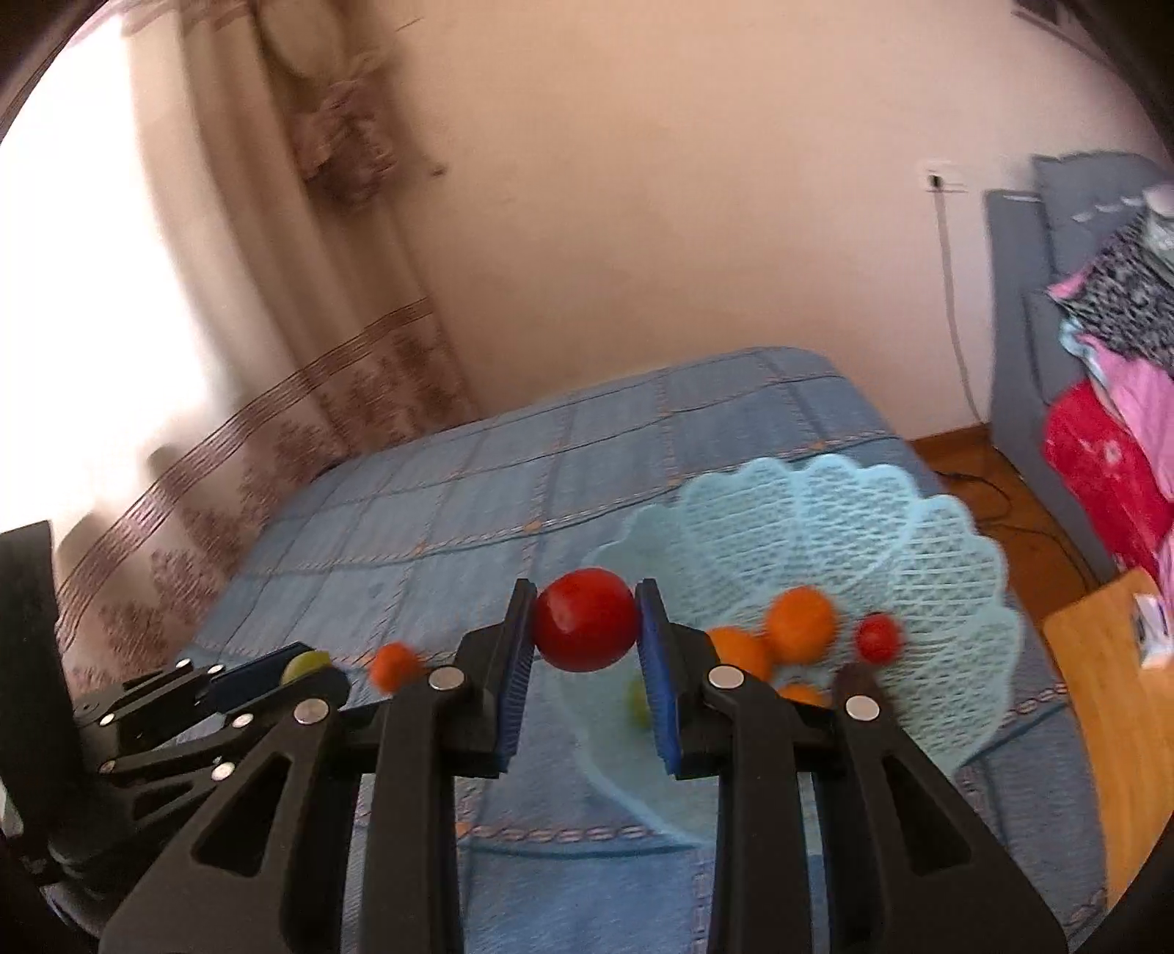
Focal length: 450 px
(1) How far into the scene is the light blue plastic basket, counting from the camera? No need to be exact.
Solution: Around 10 inches.
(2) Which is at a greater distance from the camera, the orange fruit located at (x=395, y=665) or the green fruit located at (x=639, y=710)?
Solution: The orange fruit.
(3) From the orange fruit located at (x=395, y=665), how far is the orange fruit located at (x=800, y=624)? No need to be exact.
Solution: Around 10 inches.
